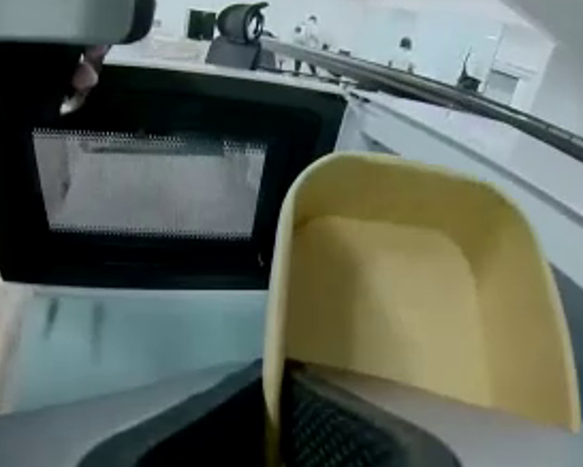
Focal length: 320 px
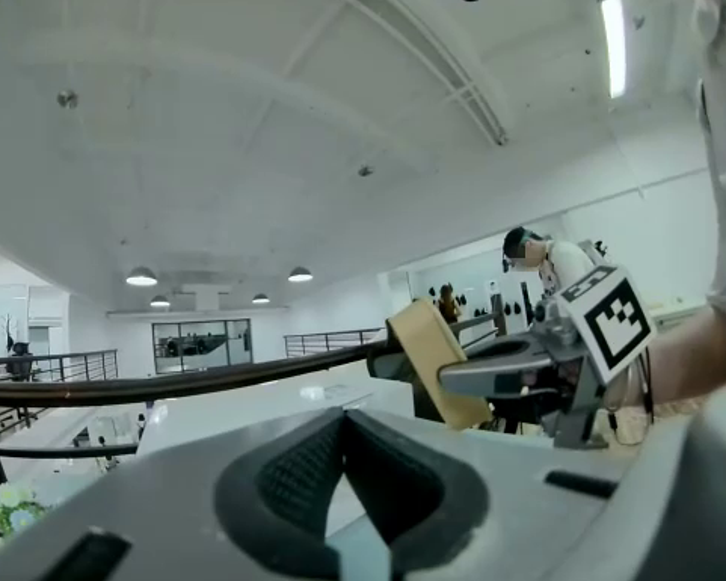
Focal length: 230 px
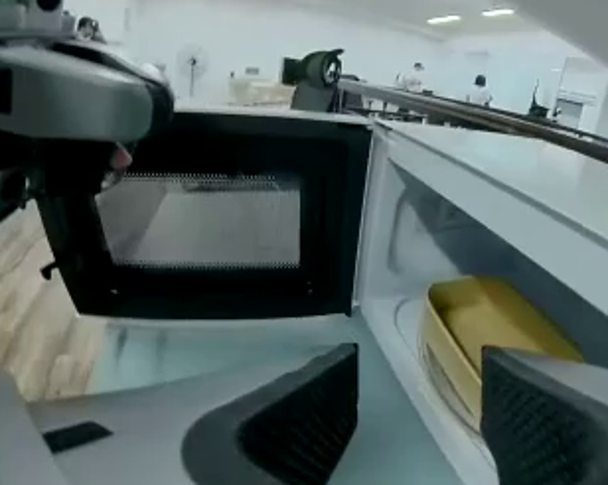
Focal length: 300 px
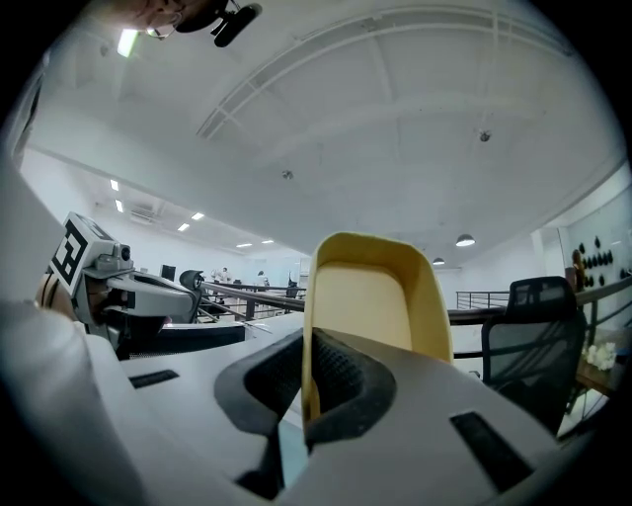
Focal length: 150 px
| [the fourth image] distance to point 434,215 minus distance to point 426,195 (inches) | 24.3 |
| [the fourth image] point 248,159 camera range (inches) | 97.0 |
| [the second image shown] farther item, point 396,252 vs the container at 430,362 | point 396,252 |
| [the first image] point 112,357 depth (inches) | 11.0 |
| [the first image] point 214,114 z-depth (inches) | 9.9 |
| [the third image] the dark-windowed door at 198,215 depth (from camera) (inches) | 12.6 |
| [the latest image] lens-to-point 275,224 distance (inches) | 128.7 |
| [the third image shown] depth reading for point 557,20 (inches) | 71.8 |
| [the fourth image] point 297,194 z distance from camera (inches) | 137.5 |
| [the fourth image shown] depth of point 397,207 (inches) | 145.3 |
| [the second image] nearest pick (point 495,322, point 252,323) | point 495,322 |
